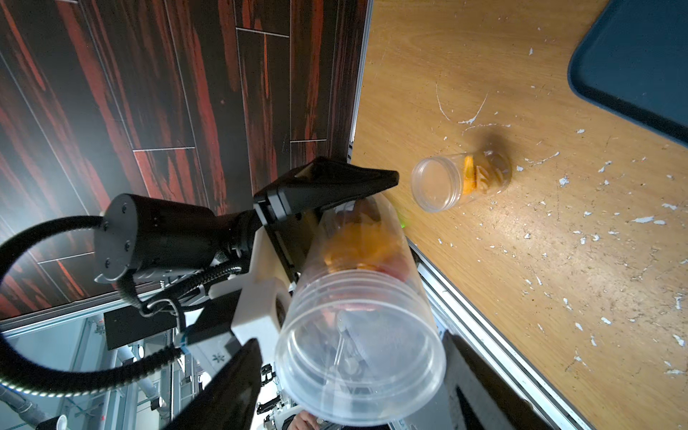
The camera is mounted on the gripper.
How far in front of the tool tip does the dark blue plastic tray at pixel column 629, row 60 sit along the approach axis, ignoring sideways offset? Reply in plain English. The axial distance from the jaws to the dark blue plastic tray at pixel column 629, row 60 is 20.0 centimeters.
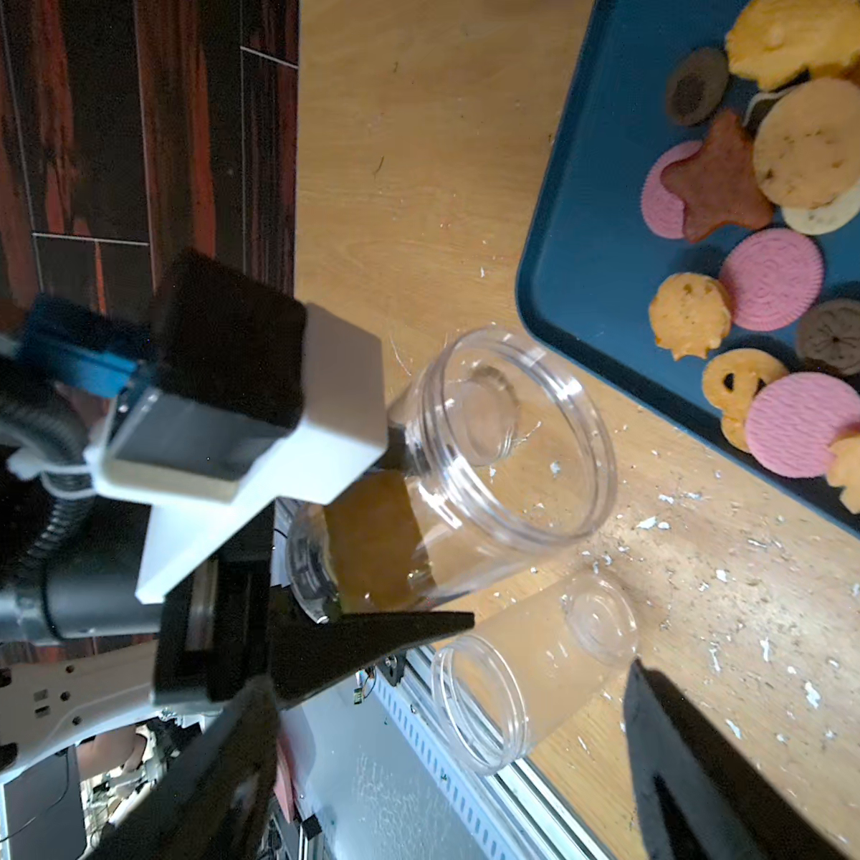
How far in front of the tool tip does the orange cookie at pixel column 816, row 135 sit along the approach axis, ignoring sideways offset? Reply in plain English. The axial distance from the jaws to the orange cookie at pixel column 816, row 135 is 16.3 centimeters.
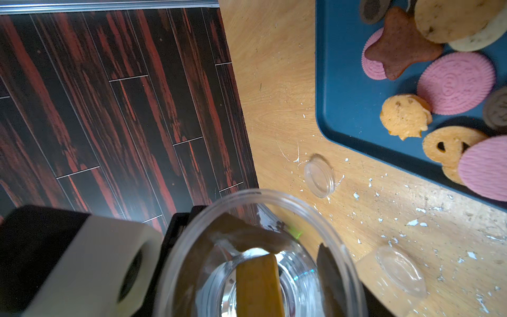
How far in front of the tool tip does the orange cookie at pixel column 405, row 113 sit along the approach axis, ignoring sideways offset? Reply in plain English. The axial distance from the jaws to the orange cookie at pixel column 405, row 113 is 9.7 centimeters.
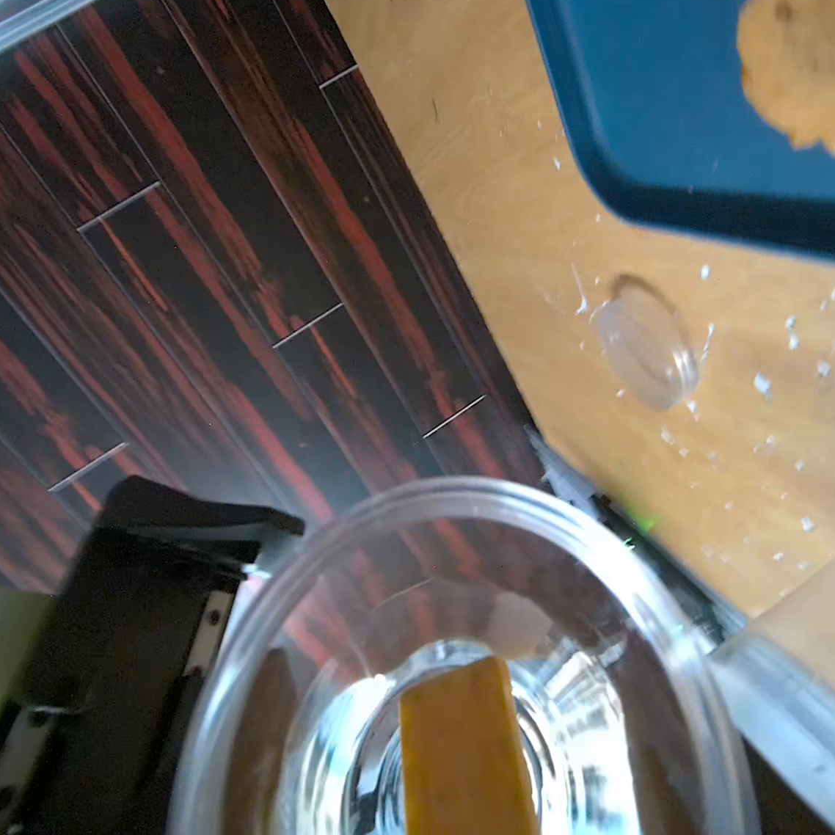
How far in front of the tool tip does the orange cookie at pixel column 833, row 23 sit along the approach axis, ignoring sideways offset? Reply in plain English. The axial distance from the jaws to the orange cookie at pixel column 833, row 23 is 6.2 centimeters.
